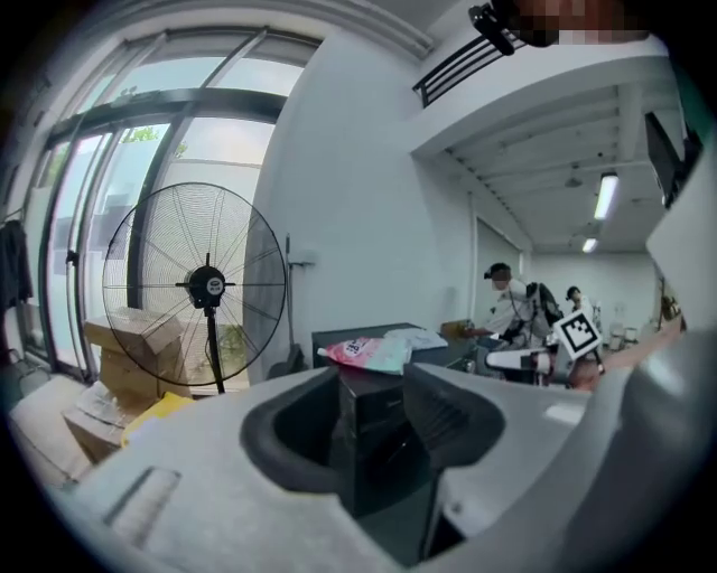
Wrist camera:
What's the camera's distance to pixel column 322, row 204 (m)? 1.03 m.
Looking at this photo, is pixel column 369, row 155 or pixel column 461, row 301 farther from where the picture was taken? Pixel column 461, row 301.
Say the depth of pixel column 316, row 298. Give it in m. 1.06 m.
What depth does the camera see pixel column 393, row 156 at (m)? 1.29 m.
